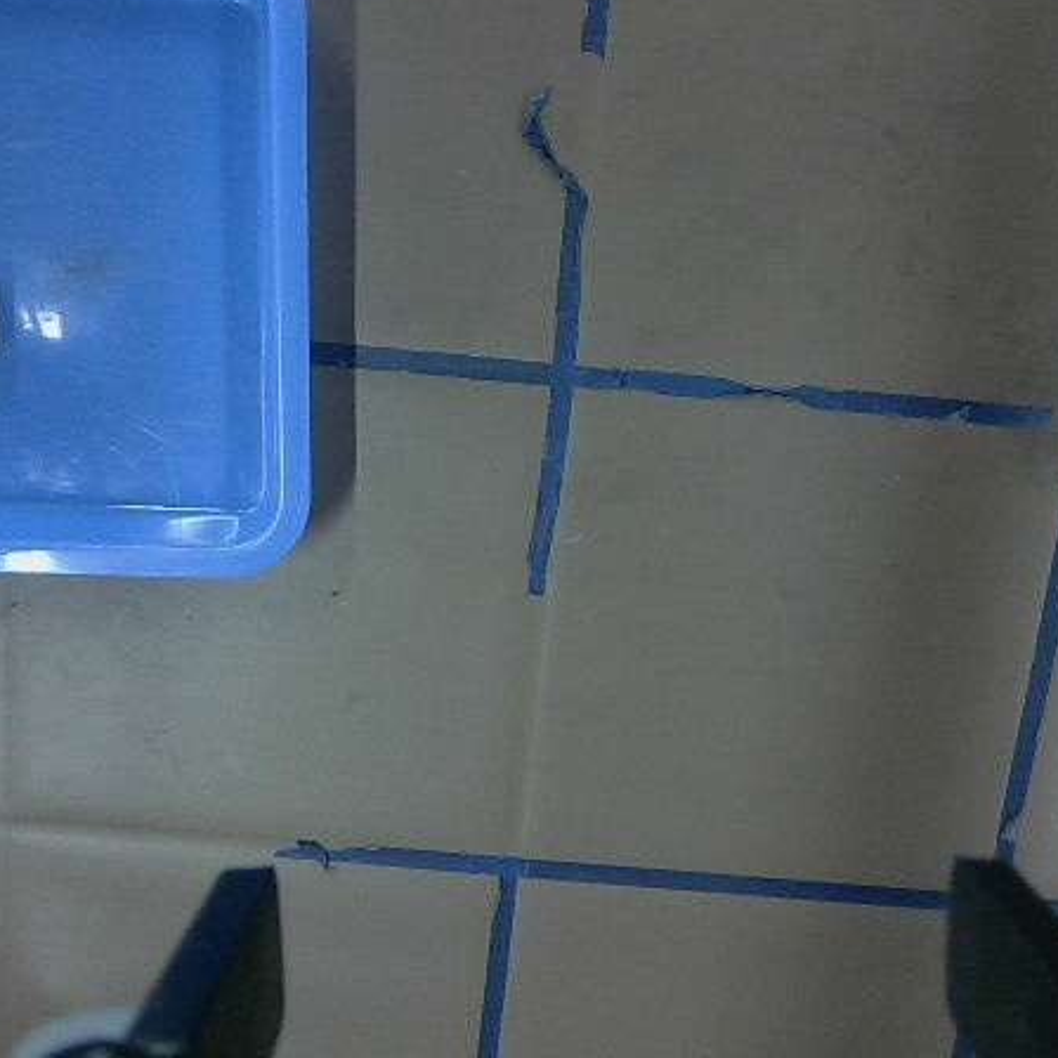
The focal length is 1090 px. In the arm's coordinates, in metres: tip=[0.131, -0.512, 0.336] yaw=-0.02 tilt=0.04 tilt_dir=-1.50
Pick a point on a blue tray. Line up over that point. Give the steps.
Blue tray: pixel (46, 112)
Going straight down, the gripper lands at: (553, 518)
Gap right in the image ≈ -0.212 m
Gap up in the image ≈ 0.178 m
Image right, in the arm's axes = (cos(yaw), sin(yaw)) = (cos(-0.02), sin(-0.02)) = (1.000, -0.020)
Image up, in the arm's axes = (-sin(yaw), cos(yaw)) = (0.020, 1.000)
Move = gap right * image right + gap up * image up = -0.212 * (1.000, -0.020) + 0.178 * (0.020, 1.000) = (-0.208, 0.182) m
Goal = tip + move = (0.131, -0.512) + (-0.208, 0.182) = (-0.077, -0.330) m
Distance to move = sqrt((-0.208)^2 + 0.182^2) = 0.276 m
Lined up already (within 0.02 m)? 0.276 >= 0.02, so no
